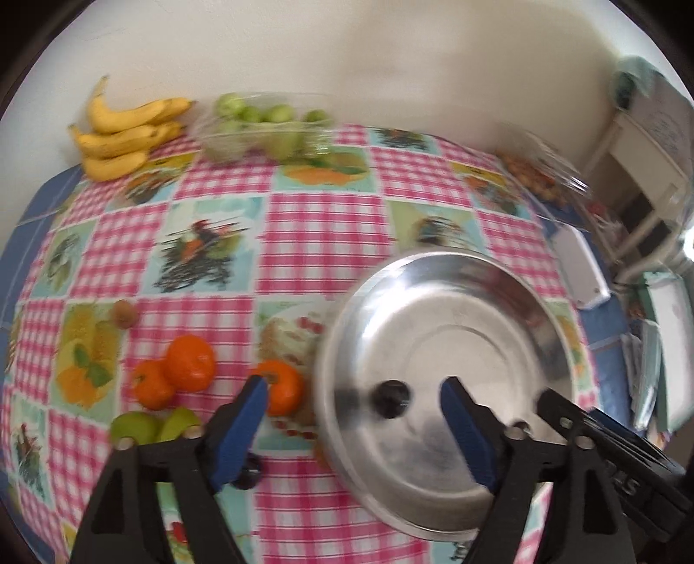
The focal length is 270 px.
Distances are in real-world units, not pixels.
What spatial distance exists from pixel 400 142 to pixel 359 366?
343mm

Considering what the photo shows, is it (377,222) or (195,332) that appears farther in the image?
(377,222)

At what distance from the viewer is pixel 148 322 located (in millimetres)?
181

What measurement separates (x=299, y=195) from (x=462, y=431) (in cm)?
26.0

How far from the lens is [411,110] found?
344 mm

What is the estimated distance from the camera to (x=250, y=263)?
220 mm

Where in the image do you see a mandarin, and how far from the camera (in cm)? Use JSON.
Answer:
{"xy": [284, 386], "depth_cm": 15.1}

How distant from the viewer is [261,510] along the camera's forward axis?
0.135 meters

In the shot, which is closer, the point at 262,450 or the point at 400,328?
the point at 262,450

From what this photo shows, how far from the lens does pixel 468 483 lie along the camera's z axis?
16.0 centimetres

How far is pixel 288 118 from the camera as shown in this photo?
29.7 centimetres

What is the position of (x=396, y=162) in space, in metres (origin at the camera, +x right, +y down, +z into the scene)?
(0.060, -0.193, 0.320)

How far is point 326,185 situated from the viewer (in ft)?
0.891

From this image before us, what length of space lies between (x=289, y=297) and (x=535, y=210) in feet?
1.281

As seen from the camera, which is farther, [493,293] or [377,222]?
[377,222]

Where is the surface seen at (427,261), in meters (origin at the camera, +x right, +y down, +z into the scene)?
(0.062, -0.036, 0.210)

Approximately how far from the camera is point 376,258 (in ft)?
0.789

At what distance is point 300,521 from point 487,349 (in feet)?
0.677
